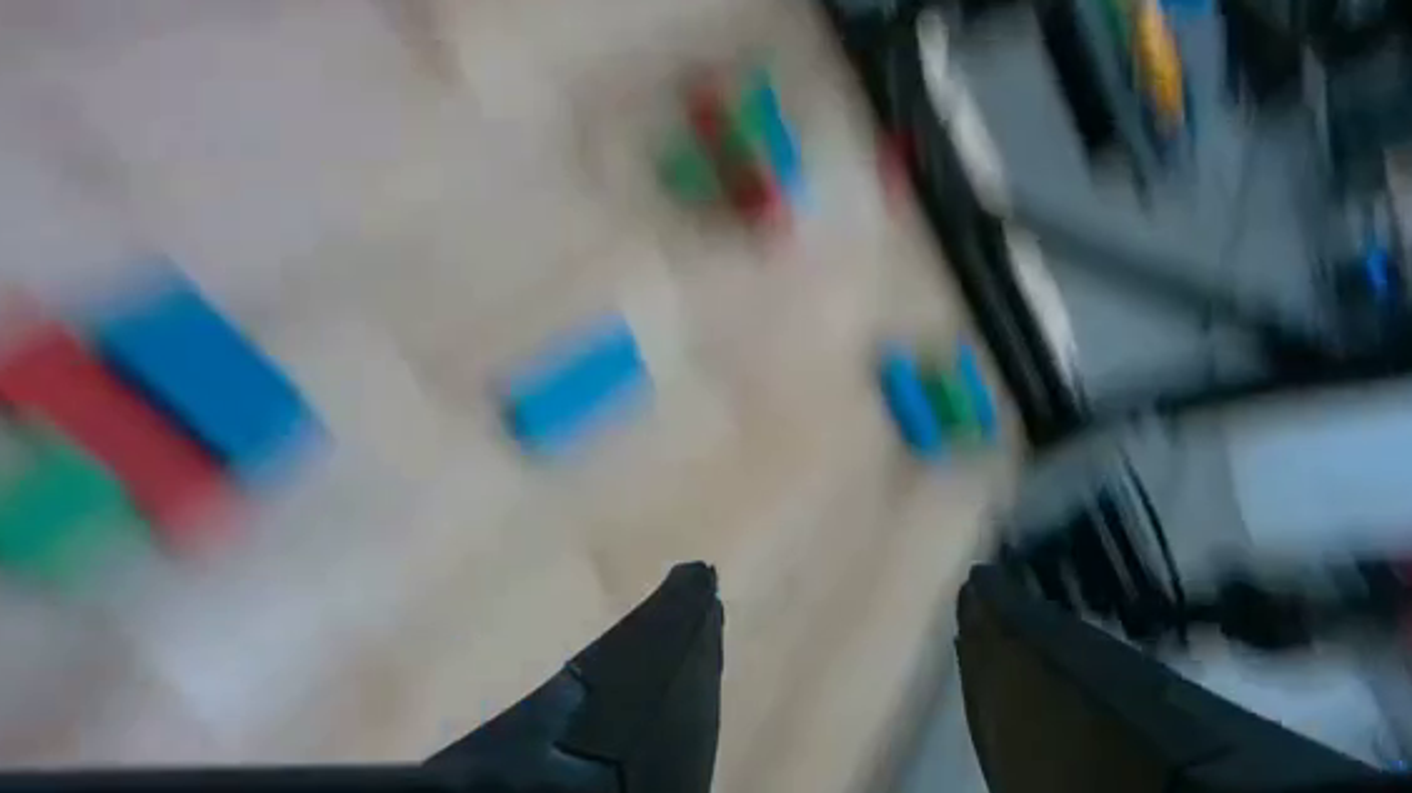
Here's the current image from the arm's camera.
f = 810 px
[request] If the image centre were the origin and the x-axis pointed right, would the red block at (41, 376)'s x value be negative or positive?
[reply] Negative.
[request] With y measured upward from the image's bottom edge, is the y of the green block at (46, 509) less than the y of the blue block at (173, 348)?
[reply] Yes.
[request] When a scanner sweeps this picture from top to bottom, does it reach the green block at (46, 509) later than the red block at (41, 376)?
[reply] Yes.
